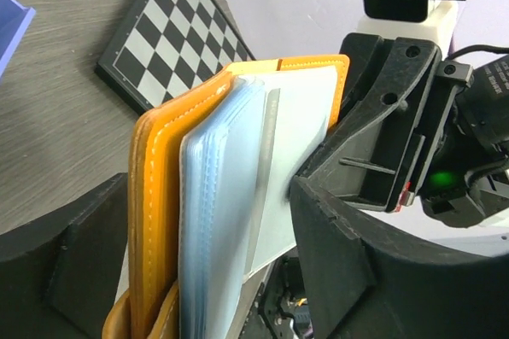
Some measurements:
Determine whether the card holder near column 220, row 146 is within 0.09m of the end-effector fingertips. yes
